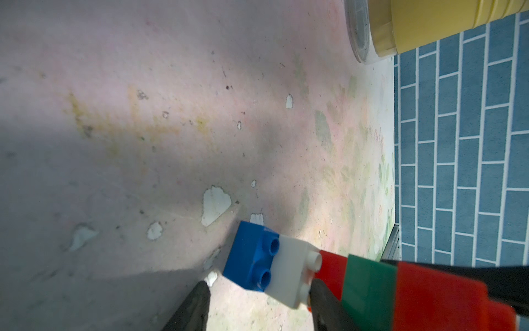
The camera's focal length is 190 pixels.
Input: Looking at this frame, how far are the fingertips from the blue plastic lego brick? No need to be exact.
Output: About 2cm.
